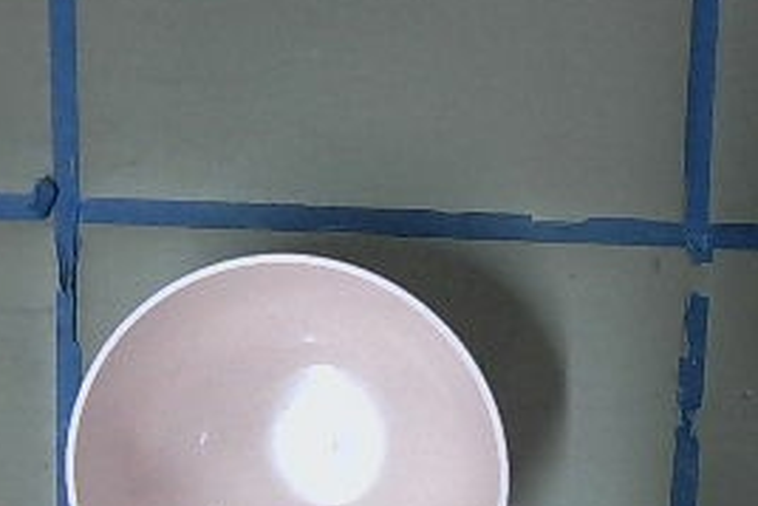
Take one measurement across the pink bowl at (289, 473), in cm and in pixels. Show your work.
Actual span ≈ 15.1 cm
Edge pixels: (69, 472), (507, 472)
Span in the image = 507 − 69 = 438 px
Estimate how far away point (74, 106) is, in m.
0.49
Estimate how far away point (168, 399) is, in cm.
48.5
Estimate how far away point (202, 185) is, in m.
0.50
